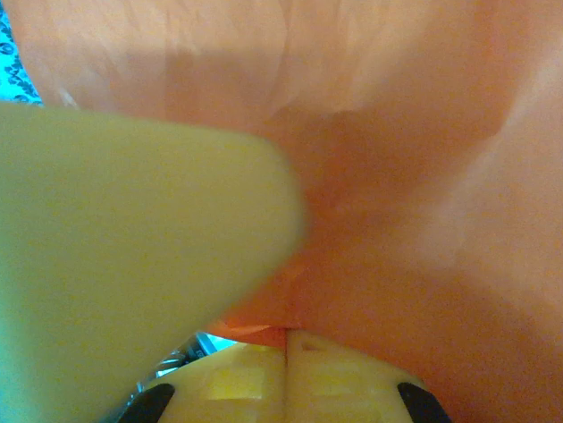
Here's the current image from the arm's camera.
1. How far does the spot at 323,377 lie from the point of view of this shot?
6.9 cm.
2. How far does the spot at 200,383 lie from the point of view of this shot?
6.5 cm.
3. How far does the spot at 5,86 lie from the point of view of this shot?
43.0 cm.
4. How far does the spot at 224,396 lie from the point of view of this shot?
6.1 cm.
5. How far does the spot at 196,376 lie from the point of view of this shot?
6.7 cm.
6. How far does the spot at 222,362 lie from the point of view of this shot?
7.2 cm.
